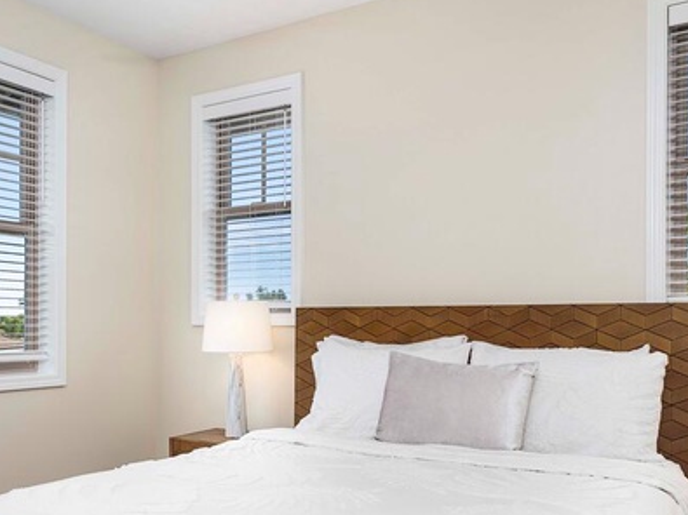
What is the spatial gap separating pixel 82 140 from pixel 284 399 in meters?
1.72

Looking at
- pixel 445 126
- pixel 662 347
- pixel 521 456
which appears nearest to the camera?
pixel 521 456

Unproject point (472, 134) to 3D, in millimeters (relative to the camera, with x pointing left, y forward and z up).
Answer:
(-544, 3644, 525)

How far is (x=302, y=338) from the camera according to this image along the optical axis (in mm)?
3792

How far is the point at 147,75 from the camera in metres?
4.50

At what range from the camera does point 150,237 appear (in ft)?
14.6

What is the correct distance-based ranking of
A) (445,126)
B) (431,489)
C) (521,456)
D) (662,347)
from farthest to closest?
1. (445,126)
2. (662,347)
3. (521,456)
4. (431,489)

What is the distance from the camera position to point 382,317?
3640 millimetres

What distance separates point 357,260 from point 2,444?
191 centimetres

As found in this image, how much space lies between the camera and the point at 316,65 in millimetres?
4060

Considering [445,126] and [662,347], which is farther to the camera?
[445,126]

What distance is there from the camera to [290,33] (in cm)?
415

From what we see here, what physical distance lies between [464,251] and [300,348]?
887mm

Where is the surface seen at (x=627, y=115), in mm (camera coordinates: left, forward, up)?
(-1087, 3349, 537)

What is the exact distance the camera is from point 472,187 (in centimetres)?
362

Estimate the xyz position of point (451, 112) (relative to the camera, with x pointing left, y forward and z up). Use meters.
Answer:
(-0.46, 3.70, 0.64)

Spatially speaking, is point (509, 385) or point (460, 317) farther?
point (460, 317)

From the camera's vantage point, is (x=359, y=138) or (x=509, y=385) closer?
(x=509, y=385)

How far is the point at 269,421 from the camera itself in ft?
13.2

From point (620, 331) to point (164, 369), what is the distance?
2.43m

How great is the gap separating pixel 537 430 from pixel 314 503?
3.88 feet

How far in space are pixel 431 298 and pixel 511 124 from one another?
82 cm

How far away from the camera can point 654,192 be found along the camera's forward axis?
3.27 metres
